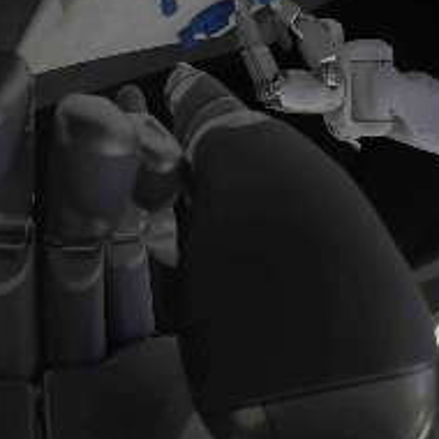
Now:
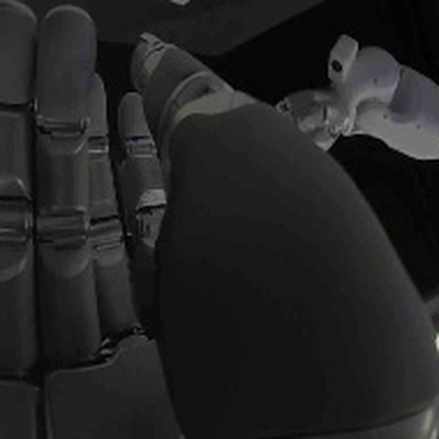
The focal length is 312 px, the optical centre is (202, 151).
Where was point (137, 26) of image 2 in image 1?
[176, 59]
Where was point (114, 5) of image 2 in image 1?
[162, 53]
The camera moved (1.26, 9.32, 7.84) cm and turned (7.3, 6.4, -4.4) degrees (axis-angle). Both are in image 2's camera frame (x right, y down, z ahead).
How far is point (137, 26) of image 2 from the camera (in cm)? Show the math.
Match in image 1: (176, 59)
Lens distortion: too large to triangulate
Depth by eye ≈ 49.8 cm
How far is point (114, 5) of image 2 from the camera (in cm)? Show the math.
Match in image 1: (162, 53)
Lens distortion: too large to triangulate
Depth by eye ≈ 40.8 cm
